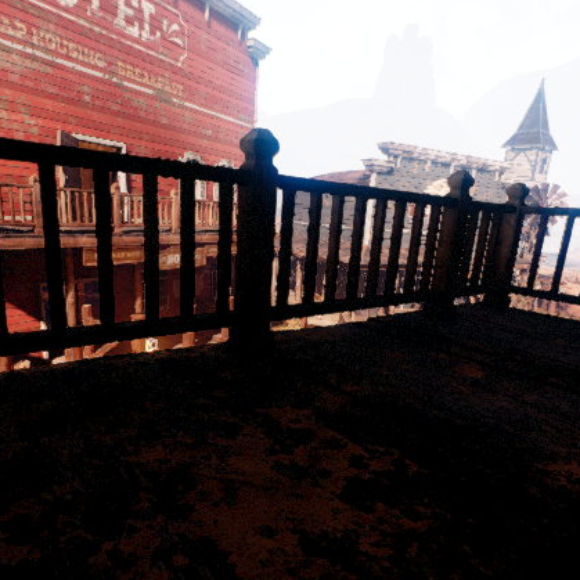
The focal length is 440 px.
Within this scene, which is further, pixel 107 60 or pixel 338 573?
pixel 107 60

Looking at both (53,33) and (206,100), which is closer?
(53,33)

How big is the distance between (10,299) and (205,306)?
22.2 feet

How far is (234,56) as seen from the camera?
18298 mm

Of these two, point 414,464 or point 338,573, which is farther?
point 414,464

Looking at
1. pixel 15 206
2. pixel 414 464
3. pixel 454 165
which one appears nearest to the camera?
pixel 414 464

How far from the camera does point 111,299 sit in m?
1.88

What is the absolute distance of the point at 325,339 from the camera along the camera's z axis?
2742 mm

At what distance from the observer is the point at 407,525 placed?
108 cm

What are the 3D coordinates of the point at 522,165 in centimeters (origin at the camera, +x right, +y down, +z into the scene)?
(2354, -1228, 4688)

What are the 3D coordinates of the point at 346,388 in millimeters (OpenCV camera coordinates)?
(254, 451, 1956)

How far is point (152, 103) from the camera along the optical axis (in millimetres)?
15040

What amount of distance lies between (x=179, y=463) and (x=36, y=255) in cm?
1277

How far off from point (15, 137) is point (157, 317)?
11.9m

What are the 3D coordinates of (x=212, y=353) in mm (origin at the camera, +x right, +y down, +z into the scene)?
(-418, 354, 2354)

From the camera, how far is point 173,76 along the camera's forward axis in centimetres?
1570

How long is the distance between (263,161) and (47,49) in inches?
498

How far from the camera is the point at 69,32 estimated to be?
12.4m

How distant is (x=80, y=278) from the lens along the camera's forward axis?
521 inches

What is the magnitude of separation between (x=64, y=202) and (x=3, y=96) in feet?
8.87

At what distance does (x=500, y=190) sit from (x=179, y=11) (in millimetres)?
18775

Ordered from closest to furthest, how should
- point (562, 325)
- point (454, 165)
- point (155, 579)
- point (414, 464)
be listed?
point (155, 579)
point (414, 464)
point (562, 325)
point (454, 165)

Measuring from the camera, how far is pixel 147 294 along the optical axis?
6.62ft
